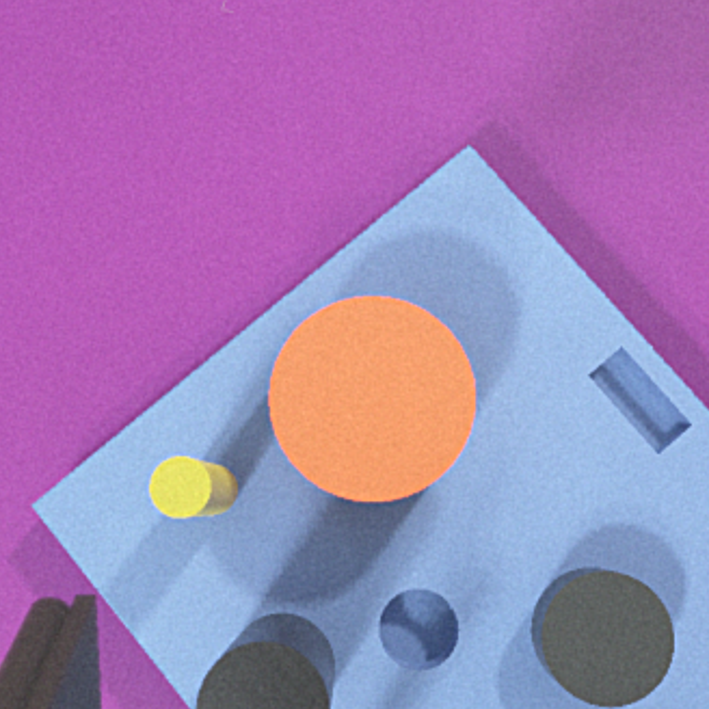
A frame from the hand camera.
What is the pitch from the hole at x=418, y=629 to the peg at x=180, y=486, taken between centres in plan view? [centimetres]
5.4
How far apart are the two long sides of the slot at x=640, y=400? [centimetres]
1.0
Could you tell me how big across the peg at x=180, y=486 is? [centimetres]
1.1
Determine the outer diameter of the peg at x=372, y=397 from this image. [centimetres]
4.1
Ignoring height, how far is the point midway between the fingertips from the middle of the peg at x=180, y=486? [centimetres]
4.2
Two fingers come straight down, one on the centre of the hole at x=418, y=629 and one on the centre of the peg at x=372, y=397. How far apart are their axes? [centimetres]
4.9
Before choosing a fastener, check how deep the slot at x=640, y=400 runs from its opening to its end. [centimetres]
0.7
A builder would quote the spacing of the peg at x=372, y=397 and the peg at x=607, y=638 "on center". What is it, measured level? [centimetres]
6.8
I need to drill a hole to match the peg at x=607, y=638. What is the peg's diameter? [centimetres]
2.7
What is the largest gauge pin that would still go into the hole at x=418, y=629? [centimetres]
1.7
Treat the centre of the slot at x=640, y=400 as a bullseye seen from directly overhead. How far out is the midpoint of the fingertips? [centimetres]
7.0
